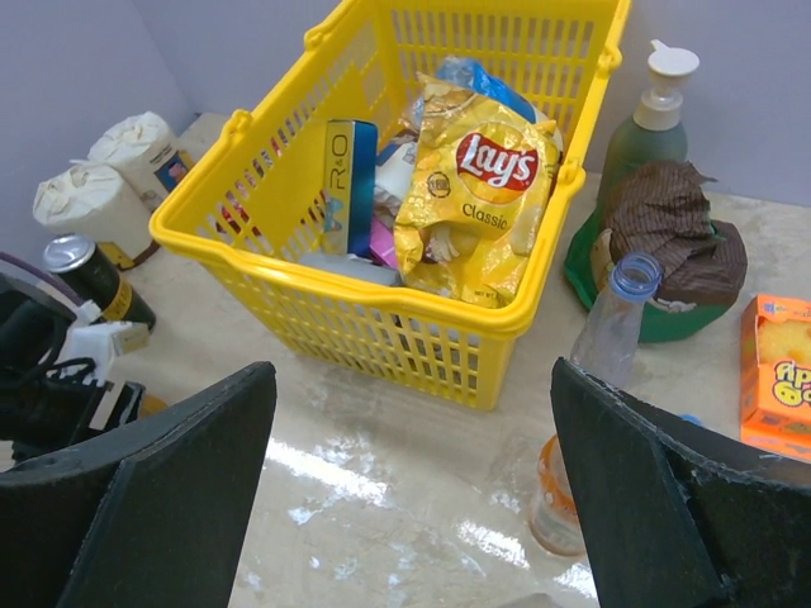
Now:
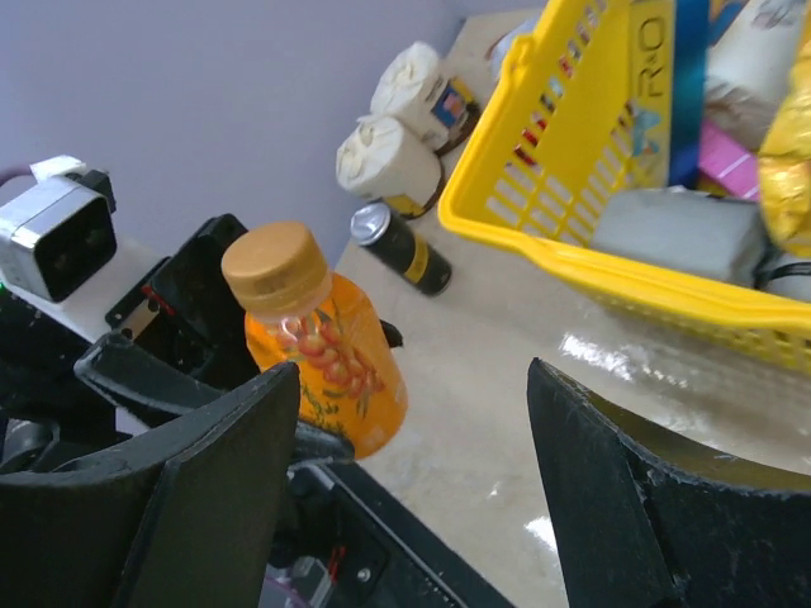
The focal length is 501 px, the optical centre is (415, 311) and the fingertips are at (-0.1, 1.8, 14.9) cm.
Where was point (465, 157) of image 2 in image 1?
[181, 186]
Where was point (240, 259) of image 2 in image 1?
out of view
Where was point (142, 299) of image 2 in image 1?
out of view
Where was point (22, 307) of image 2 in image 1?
out of view
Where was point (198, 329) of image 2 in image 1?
out of view
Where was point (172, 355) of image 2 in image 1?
out of view
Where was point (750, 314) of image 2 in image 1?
[374, 294]
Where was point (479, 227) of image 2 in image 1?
[188, 238]
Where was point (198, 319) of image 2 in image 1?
out of view
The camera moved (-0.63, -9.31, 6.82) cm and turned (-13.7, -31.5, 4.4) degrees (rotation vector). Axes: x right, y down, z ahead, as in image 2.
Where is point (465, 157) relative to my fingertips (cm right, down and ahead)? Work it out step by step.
Match in image 1: (181, 186)
Lens distortion: small
Without the rotation = (181, 186) rotated by (13.7, 31.5, -4.4) degrees = (453, 74)
Shift in y = 74 - 157 = -83 px
Pixels from centre = 74 - 311 = -237 px
Depth = (focal length × move down - pixels from centre × move ahead) / shift = (501 × (-9.31) - (-237) × 6.82) / (-83) = (-4664.31 - (-1616.34)) / (-83) = -3047.97 / (-83) = 36.7 cm
Right of the camera = (x - centre x) × depth / focal length = (465 - 415) × 36.7 / 501 = 3.7 cm
Down from the camera = (y - centre y) × depth / focal length = (157 - 311) × 36.7 / 501 = -11.3 cm
Offset = (right, down, depth) - fingertips = (3.7, -11.3, 36.7) - (-0.1, 1.8, 14.9) = (3.8, -13.1, 21.8) cm
Between the fingers? no
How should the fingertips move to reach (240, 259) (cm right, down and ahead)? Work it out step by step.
Match in image 1: out of view, so can't triangulate
Depth ≈ 20.2 cm
Right of the camera = (x - centre x) × depth / focal length = (240 - 415) × 20.2 / 501 = -7.1 cm
Down from the camera = (y - centre y) × depth / focal length = (259 - 311) × 20.2 / 501 = -2.1 cm
Offset = (right, down, depth) - fingertips = (-7.1, -2.1, 20.2) - (-0.1, 1.8, 14.9) = (-7.0, -3.9, 5.3) cm
Between the fingers? no
